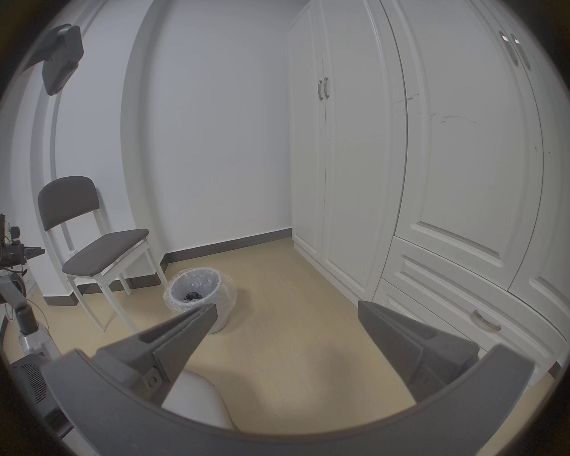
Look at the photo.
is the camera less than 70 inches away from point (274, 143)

Yep.

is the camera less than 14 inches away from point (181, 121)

Nope.

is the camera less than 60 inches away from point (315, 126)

Yep.

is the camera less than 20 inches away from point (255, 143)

Nope.

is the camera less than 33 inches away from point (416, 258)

Yep.

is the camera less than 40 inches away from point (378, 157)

Yep.

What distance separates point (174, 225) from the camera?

40.2 inches.

